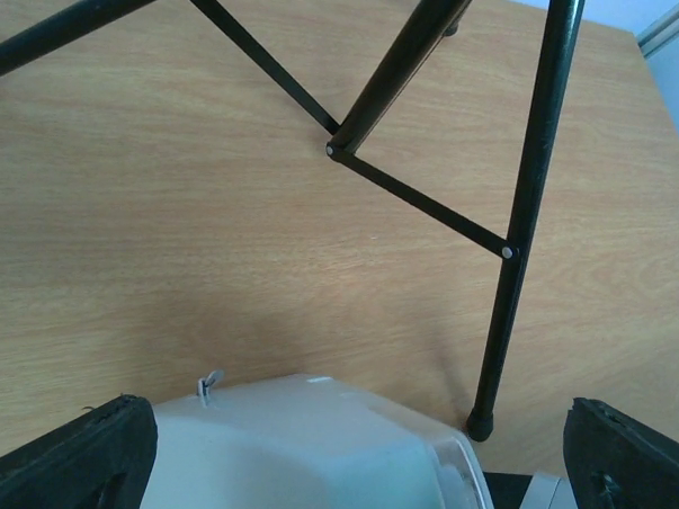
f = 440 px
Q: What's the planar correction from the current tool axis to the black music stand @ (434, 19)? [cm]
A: 3.5 cm to the right, 8.8 cm up
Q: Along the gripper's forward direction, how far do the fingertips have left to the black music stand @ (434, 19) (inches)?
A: approx. 7.0 in
